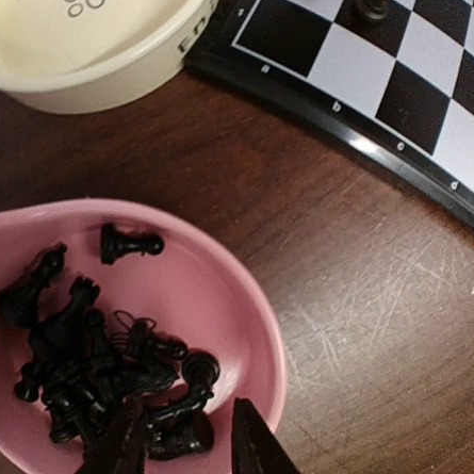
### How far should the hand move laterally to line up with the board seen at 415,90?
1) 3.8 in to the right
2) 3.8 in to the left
1)

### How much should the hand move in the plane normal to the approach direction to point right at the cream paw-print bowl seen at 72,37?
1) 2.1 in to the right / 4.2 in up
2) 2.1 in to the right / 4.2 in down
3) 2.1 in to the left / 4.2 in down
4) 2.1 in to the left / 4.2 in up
4)

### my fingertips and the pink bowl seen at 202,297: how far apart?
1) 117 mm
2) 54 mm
2)

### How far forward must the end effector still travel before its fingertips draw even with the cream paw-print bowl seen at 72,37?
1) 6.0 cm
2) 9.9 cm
2)

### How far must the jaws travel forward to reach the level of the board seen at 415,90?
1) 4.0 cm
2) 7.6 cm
2)

